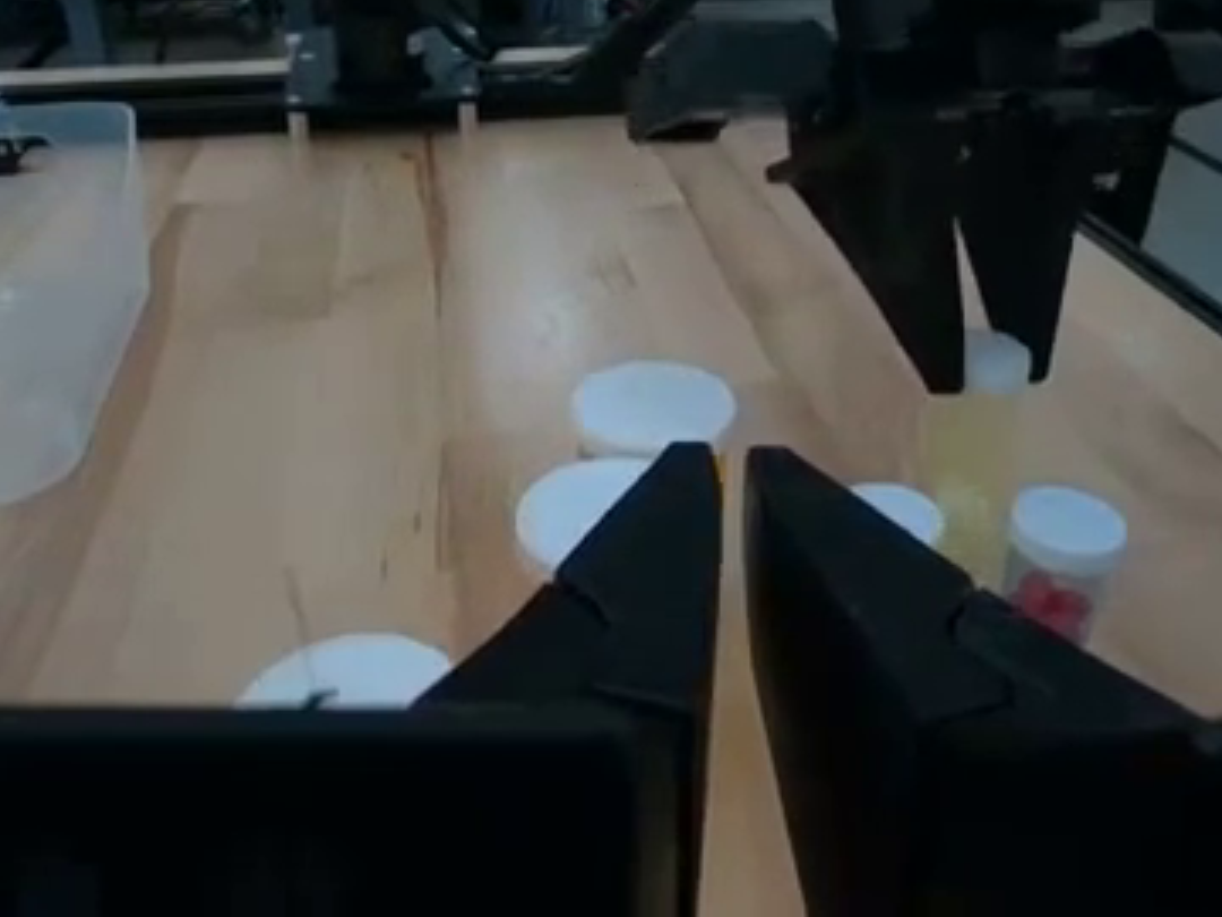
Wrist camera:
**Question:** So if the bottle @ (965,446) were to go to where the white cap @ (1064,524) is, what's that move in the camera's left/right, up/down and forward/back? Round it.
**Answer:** 0 inches to the right; 1 inch down; 2 inches back

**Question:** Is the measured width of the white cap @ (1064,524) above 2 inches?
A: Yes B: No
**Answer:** B

